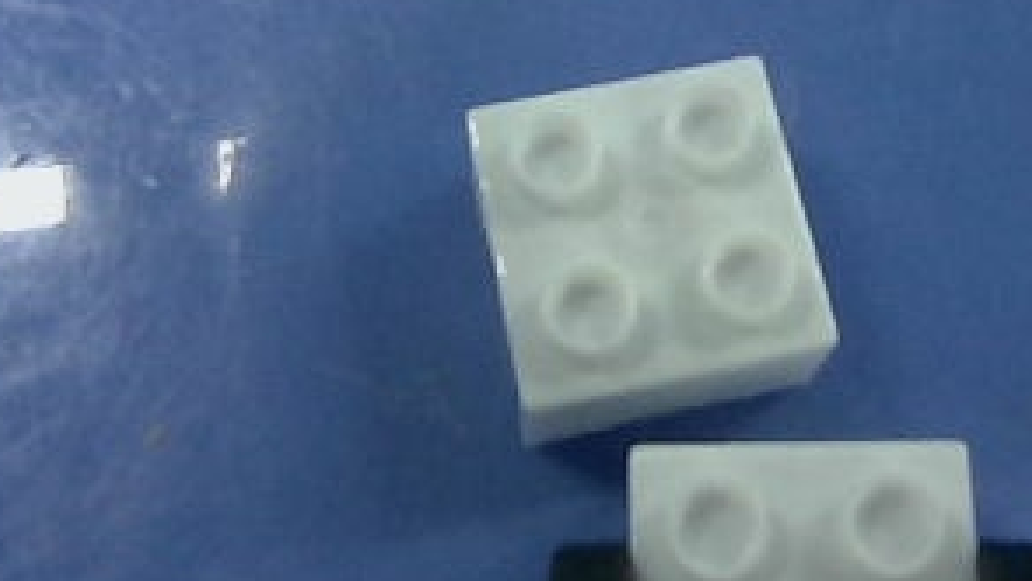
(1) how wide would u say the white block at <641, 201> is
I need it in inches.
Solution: Approx. 1.2 in.
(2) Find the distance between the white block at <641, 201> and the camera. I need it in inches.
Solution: Approx. 6.6 in.
